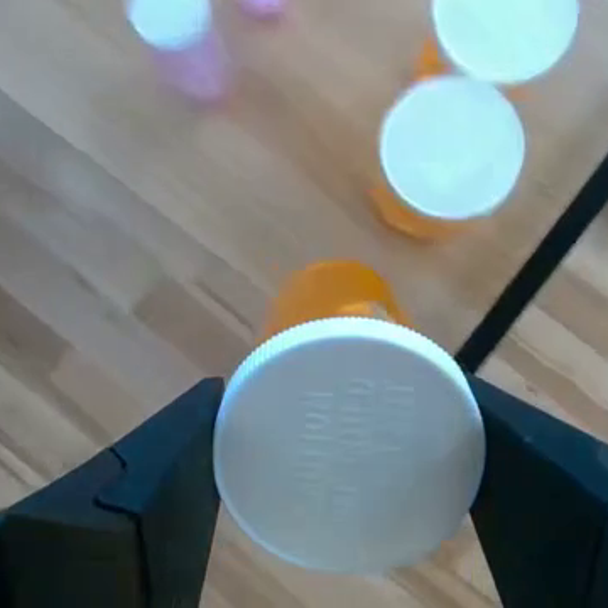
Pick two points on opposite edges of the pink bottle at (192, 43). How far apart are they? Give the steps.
Actual span ≈ 2.4 cm
Edges: (154, 56), (216, 36)
Apparent span = sqrt((216 - 154)^2 + (56 - 36)^2) = 65 px
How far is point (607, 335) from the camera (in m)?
0.375
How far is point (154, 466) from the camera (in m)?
0.068
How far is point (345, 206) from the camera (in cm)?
23.8
